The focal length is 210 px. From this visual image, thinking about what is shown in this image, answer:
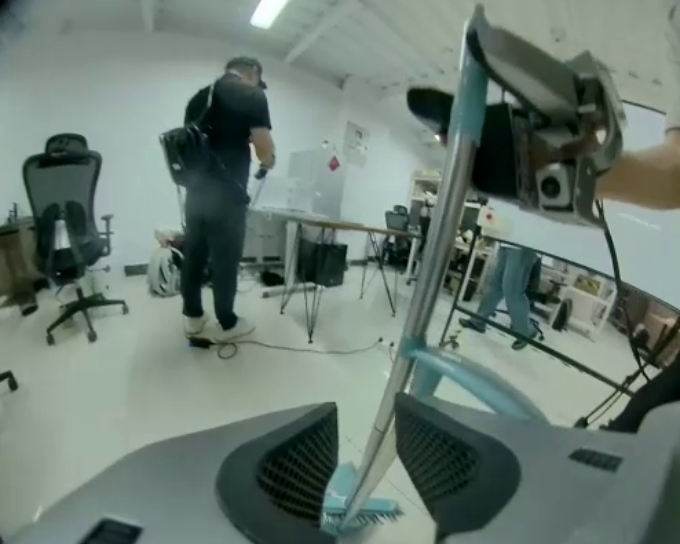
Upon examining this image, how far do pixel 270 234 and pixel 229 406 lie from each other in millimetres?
1874

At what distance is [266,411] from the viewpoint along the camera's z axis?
2.365 feet

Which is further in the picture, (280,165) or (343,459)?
(280,165)

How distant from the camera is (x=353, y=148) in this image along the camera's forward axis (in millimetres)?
2857

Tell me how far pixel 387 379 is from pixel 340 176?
2.314m

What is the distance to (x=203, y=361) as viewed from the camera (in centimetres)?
92.7

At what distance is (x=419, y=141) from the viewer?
3.681 metres

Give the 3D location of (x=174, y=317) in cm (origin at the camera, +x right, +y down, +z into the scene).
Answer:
(-117.1, 28.4, 125.3)

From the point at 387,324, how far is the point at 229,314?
115.5 centimetres

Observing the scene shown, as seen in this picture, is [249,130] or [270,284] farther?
[270,284]

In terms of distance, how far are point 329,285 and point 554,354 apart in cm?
199.0

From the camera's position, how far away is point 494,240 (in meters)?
0.914

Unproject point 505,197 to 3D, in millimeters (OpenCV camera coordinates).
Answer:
(139, -69, 143)

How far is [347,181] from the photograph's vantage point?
2.990 m

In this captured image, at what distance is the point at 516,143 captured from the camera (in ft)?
0.376

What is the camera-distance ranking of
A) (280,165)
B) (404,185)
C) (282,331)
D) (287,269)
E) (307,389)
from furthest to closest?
1. (404,185)
2. (280,165)
3. (287,269)
4. (282,331)
5. (307,389)

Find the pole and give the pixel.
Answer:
(405, 346)

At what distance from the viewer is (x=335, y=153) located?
7.640 ft
